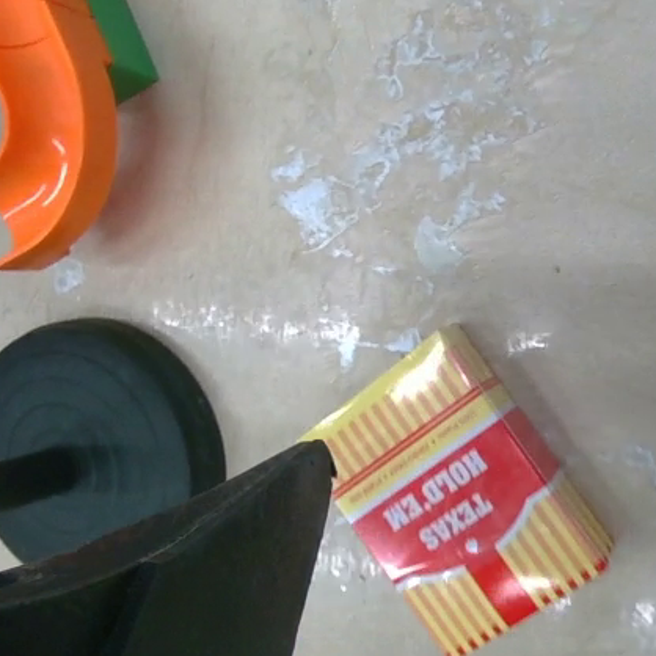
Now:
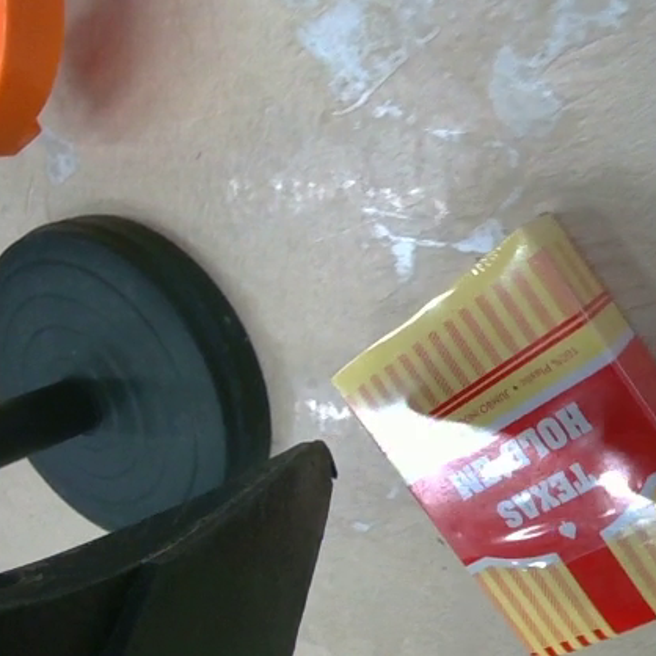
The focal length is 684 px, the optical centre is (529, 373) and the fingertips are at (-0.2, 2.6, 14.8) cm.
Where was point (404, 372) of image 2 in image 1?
[351, 433]
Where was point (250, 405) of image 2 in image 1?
[211, 468]
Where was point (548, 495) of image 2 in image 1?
[457, 520]
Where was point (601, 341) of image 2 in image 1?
[493, 407]
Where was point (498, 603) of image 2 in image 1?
[419, 614]
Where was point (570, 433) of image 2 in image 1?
[472, 473]
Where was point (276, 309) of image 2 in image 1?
[241, 393]
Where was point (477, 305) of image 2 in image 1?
[406, 384]
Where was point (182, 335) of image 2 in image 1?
[165, 410]
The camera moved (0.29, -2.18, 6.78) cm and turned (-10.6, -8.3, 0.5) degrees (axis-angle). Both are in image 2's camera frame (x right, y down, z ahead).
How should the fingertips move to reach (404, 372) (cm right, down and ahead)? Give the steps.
In image 1: (351, 433)
Lens distortion: small
Without the rotation = (351, 433) rotated by (10.6, 8.3, -0.5) degrees = (454, 307)
Shift in y = 307 - 372 = -65 px
Pixels from centre = 307 - 373 = -66 px
Depth = (focal length · move down - pixels from centre · move ahead) / shift = (684 · (-2.18) - (-66) · 6.78) / (-65) = (-1491.12 - (-447.48)) / (-65) = -1043.64 / (-65) = 16.1 cm
Right of the camera = (x - centre x) · depth / focal length = (404 - 529) · 16.1 / 684 = -2.9 cm
Down from the camera = (y - centre y) · depth / focal length = (372 - 373) · 16.1 / 684 = 0.0 cm
Offset = (right, down, depth) - fingertips = (-2.9, 0.0, 16.1) - (-0.2, 2.6, 14.8) = (-2.7, -2.6, 1.3) cm
Between the fingers? no
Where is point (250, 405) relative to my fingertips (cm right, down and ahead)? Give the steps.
In image 1: (211, 468)
Lens distortion: small
Without the rotation = (211, 468) rotated by (10.6, 8.3, -0.5) degrees = (327, 341)
Shift in x = 327 - 250 = 77 px
Pixels from centre = 327 - 529 = -202 px
Depth = (focal length · move right - pixels from centre · move ahead) / shift = (684 · 0.29 - (-202) · 6.78) / 77 = (198.36 - (-1369.56)) / 77 = 1567.92 / 77 = 20.4 cm
Right of the camera = (x - centre x) · depth / focal length = (250 - 529) · 20.4 / 684 = -8.3 cm
Down from the camera = (y - centre y) · depth / focal length = (405 - 373) · 20.4 / 684 = 1.0 cm
Offset = (right, down, depth) - fingertips = (-8.3, 1.0, 20.4) - (-0.2, 2.6, 14.8) = (-8.1, -1.6, 5.6) cm
Between the fingers? no
